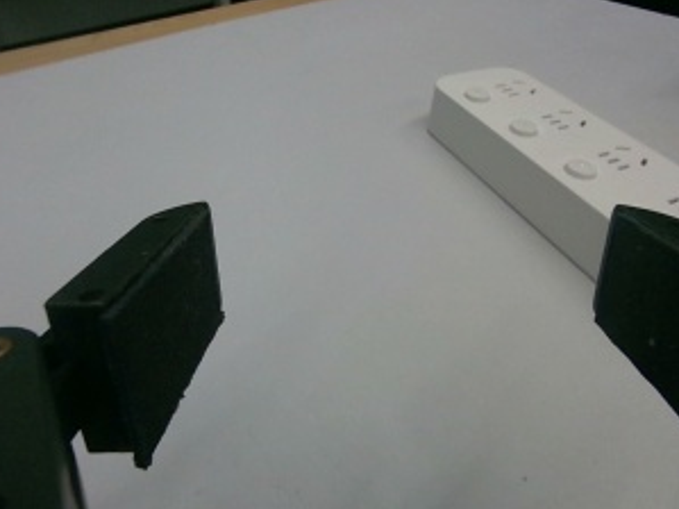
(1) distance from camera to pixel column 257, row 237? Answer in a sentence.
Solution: Pixel column 257, row 237 sits about 23.6 cm away.
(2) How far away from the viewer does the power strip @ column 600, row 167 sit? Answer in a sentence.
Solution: I'd estimate 22.8 cm.
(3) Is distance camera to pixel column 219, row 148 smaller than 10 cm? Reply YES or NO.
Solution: NO
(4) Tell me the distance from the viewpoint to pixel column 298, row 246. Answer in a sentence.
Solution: It's 23.0 cm away.
